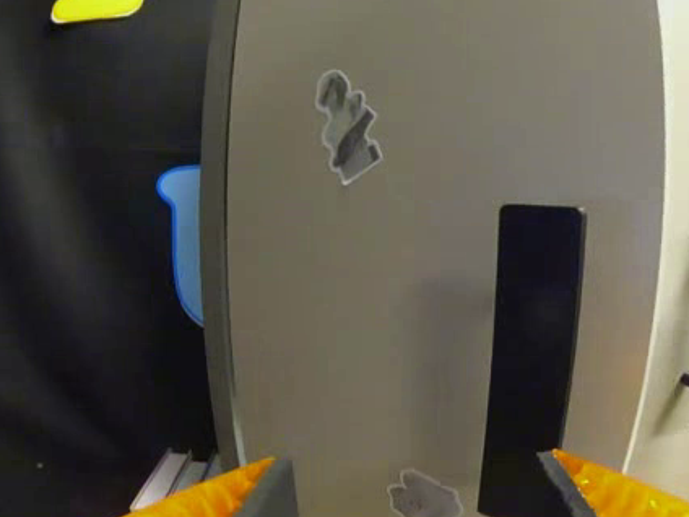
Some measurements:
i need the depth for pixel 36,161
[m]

Pixel 36,161 sits about 0.825 m away.

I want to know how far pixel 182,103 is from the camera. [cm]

Around 86.8 cm.

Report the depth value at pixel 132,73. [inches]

The depth is 33.1 in.

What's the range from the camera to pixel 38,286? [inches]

About 33.7 in from the camera.

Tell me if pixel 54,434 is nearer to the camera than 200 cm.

yes

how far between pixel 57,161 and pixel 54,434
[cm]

Around 60.5 cm, point to point.

